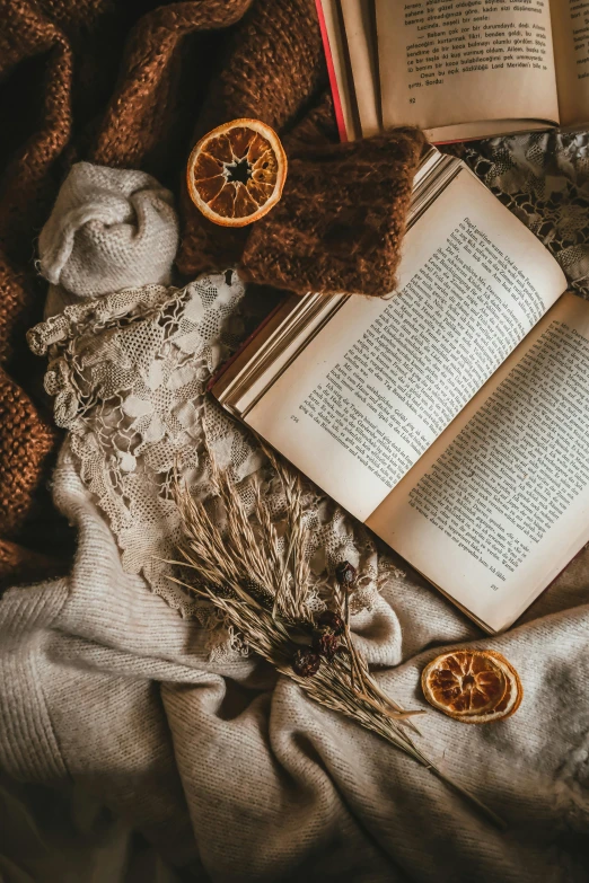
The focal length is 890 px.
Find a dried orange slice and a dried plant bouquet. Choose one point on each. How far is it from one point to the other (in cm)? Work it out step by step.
Dried orange slice: pixel (237, 173), depth ≈ 48.2 cm
Dried plant bouquet: pixel (283, 606), depth ≈ 49.2 cm
Difference in the image plane ≈ 23.8 cm
Depth difference = 49.2 − 48.2 = 1.0 cm
Distance = √(difference in the image plane² + depth difference²) = √(23.8² + 1.0²) = 23.8 cm
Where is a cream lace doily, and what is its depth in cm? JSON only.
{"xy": [168, 423], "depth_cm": 50.5}
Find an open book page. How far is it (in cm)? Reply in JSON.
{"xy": [410, 347], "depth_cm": 51.2}
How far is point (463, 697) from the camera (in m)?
0.510
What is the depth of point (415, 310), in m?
0.514
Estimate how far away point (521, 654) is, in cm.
51.4
